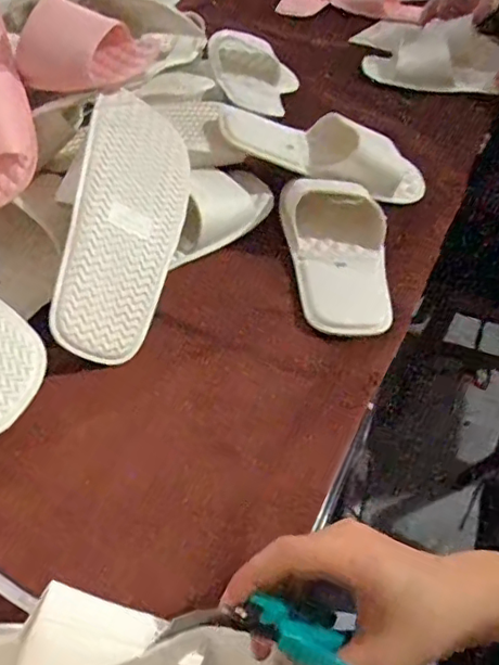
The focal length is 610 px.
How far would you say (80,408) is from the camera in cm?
48.3

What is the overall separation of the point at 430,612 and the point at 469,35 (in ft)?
3.029

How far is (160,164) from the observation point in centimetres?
57.8

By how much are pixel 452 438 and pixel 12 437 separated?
1.058 m

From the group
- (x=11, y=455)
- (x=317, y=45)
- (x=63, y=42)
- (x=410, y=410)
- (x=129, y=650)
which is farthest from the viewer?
(x=410, y=410)

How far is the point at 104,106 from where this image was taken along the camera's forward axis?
551 mm

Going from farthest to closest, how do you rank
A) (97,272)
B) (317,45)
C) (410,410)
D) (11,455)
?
(410,410) > (317,45) > (97,272) > (11,455)

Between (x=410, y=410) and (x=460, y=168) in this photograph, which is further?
(x=410, y=410)

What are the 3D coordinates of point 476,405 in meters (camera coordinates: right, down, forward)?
(0.468, 0.149, 1.267)

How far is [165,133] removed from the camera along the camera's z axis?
1.985ft

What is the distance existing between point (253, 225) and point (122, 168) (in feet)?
0.515

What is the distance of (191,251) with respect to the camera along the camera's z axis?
1.996ft

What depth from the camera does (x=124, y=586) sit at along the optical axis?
44.4 centimetres

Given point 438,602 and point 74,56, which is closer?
point 438,602

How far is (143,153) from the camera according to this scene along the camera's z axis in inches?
22.28

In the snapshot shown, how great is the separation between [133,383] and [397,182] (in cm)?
38.2

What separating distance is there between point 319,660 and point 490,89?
2.890 ft

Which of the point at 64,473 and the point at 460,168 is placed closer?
the point at 64,473

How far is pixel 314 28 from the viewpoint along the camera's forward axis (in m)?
1.046

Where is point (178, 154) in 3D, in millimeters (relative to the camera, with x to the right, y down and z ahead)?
(-73, -182, 612)

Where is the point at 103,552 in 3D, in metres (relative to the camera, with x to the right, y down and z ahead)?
(-0.107, 0.162, 0.451)

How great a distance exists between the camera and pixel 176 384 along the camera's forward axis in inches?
20.80

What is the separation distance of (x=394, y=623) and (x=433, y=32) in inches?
36.68
